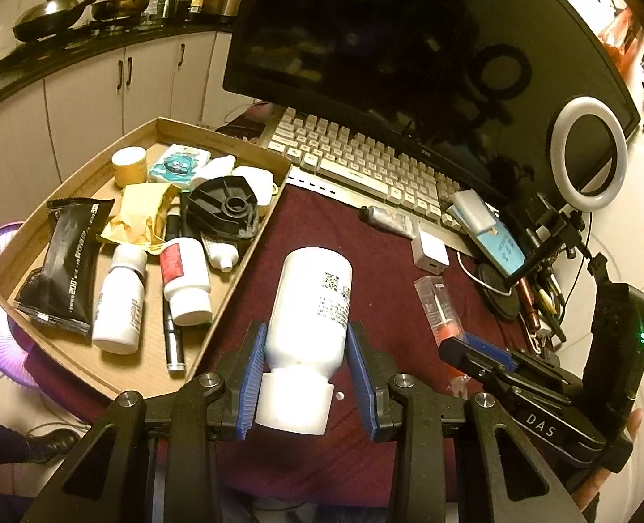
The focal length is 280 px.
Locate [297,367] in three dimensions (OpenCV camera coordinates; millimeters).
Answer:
(-9, 39, 98)

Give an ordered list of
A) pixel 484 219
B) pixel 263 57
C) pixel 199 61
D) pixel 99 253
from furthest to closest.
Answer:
pixel 199 61, pixel 484 219, pixel 263 57, pixel 99 253

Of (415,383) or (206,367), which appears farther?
(206,367)

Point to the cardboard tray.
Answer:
(236,276)

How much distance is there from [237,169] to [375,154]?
9.00 inches

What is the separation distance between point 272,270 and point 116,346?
0.156 m

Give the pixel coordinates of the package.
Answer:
(438, 303)

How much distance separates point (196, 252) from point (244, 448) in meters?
0.141

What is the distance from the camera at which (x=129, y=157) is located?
0.220 metres

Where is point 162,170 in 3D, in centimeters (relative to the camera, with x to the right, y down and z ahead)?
(-16.7, -9.7, 24.4)

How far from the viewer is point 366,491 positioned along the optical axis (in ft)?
0.513

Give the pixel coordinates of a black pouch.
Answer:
[66,262]

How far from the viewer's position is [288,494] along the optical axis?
0.458 feet

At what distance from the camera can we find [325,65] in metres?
0.334

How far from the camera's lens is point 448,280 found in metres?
0.352

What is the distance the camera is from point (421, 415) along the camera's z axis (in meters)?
0.063

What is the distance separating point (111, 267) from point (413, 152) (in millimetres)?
461

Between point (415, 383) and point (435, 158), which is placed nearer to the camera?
point (415, 383)

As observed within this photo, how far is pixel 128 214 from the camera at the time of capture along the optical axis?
189 mm

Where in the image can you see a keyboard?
(362, 168)

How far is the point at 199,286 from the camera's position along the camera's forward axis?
167 mm

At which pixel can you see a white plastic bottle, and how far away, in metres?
(310, 303), 0.110 metres
